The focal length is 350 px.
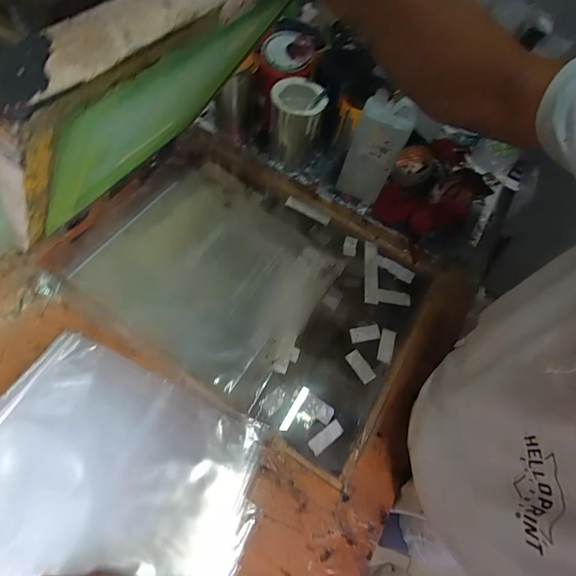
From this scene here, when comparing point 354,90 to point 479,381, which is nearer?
point 479,381

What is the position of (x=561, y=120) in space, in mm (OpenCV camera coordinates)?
(227, -139, 288)

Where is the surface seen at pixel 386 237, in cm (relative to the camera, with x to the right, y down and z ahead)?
(20.2, -10.3, 71.2)

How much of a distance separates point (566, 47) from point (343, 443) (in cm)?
88.1

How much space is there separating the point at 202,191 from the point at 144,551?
584mm

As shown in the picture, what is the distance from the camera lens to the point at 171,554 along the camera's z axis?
0.45 m

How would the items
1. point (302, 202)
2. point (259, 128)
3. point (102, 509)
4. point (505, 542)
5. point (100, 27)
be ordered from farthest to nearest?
point (259, 128) → point (302, 202) → point (102, 509) → point (505, 542) → point (100, 27)

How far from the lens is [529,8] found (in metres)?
0.68

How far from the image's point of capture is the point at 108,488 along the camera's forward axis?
459mm

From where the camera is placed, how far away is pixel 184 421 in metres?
0.51

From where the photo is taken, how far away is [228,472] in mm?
492

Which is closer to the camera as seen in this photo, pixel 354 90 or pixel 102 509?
pixel 102 509

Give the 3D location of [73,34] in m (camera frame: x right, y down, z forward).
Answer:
(-0.120, -0.142, 0.195)

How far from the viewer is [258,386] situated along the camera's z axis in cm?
56.6

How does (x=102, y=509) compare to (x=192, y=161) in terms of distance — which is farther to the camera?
(x=192, y=161)

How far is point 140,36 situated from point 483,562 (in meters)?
0.43

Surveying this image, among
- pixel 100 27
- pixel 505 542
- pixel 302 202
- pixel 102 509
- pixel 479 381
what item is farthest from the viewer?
pixel 302 202

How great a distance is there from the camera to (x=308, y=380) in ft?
1.89

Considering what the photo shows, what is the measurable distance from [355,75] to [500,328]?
606 mm

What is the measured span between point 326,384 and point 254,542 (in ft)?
0.78

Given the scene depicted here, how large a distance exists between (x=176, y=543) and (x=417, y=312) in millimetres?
524

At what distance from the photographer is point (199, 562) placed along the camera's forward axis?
445 millimetres

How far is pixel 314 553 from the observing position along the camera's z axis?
46.3 cm
